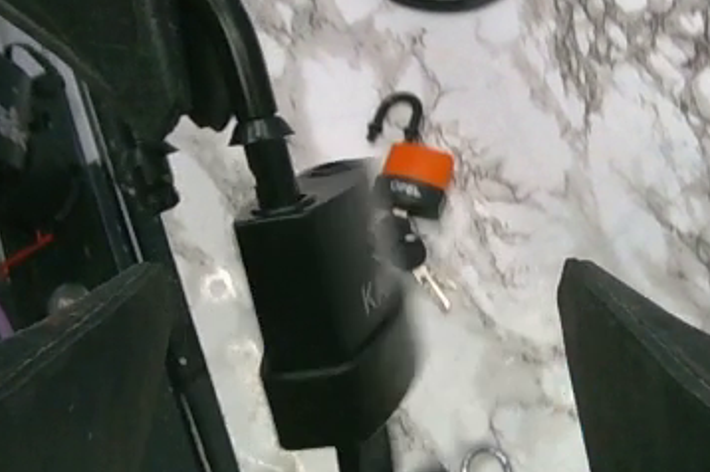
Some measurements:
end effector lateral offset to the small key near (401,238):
0.011 m right.
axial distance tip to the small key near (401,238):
0.197 m.
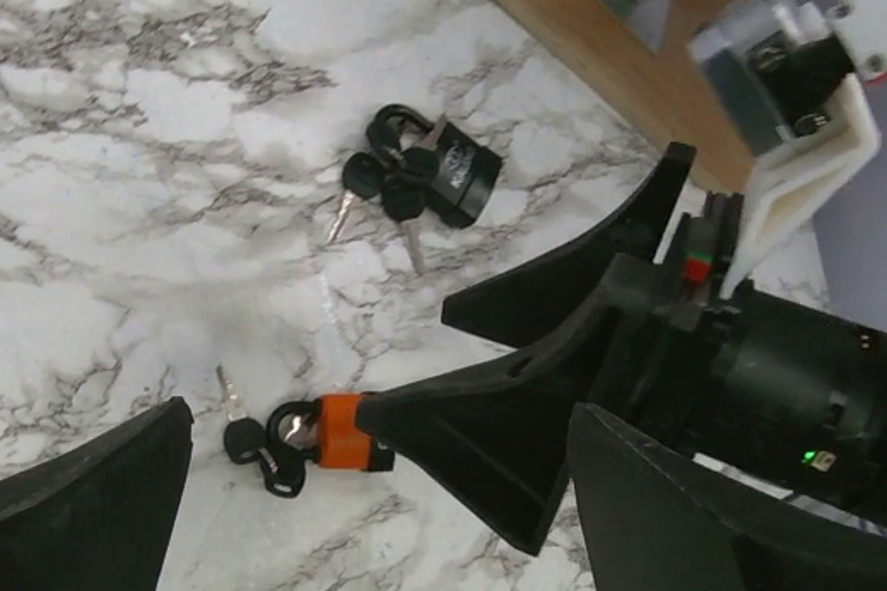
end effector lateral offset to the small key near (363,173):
0.021 m left.
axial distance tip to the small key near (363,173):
0.262 m.
